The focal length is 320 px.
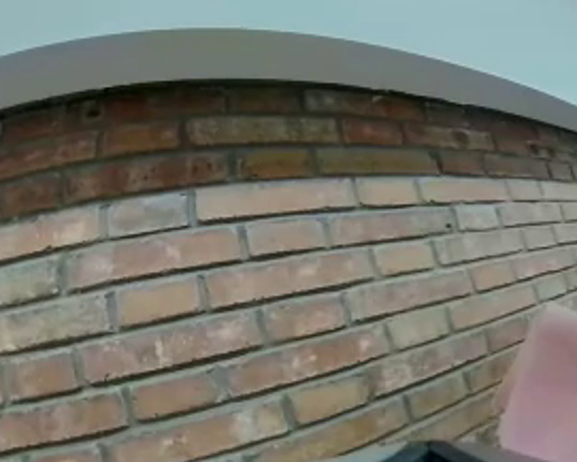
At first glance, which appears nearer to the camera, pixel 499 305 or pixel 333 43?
pixel 333 43

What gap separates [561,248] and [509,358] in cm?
32.9

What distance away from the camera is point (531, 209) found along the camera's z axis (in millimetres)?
581

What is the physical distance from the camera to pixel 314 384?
419mm

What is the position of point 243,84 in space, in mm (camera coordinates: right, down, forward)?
(-82, -239, 547)

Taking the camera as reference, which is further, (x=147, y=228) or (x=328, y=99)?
(x=328, y=99)

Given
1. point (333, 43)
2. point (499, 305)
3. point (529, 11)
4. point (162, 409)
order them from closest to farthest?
point (162, 409) < point (333, 43) < point (499, 305) < point (529, 11)

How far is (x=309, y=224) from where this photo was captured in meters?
0.490

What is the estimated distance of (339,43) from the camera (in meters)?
0.430

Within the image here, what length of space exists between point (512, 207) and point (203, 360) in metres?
0.641

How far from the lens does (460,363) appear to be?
1.474ft

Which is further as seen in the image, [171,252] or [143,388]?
[171,252]

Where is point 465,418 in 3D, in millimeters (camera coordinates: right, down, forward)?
(276, 315, 417)

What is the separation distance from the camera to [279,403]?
403 millimetres

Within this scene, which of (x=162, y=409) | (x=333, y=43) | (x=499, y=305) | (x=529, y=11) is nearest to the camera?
(x=162, y=409)

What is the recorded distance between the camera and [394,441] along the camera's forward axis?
399 mm

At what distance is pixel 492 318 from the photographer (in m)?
0.483

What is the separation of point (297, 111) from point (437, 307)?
1.322 ft

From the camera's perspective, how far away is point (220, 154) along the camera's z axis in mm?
504

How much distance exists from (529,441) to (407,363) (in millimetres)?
316

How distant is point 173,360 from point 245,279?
0.140m

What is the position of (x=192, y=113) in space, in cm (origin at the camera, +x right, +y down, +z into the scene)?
(-15.1, -17.7, 51.8)

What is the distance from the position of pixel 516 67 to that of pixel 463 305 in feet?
1.595
